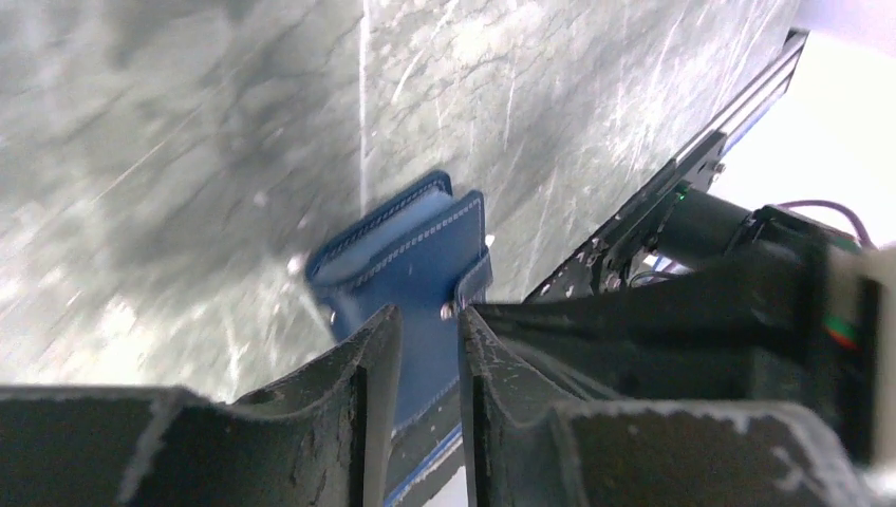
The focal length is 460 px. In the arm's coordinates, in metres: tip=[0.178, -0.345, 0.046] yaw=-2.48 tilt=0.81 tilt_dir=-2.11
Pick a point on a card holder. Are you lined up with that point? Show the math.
Card holder: pixel (409, 261)
Spot straight below the gripper: (382, 276)
Error right in the picture ≈ 0.012 m
Error up in the picture ≈ -0.001 m
Picture right, in the arm's axes = (cos(yaw), sin(yaw)) = (cos(-2.48), sin(-2.48)) = (-0.789, -0.614)
Picture up, in the arm's axes = (-sin(yaw), cos(yaw)) = (0.614, -0.789)
Move = error right * picture right + error up * picture up = 0.012 * (-0.789, -0.614) + (-0.001) * (0.614, -0.789) = (-0.010, -0.007) m
Goal = tip + move = (0.178, -0.345) + (-0.010, -0.007) = (0.168, -0.352) m
Distance to move = sqrt((-0.010)^2 + (-0.007)^2) = 0.012 m
Lined up (within 0.02 m)? 0.012 < 0.02, so yes
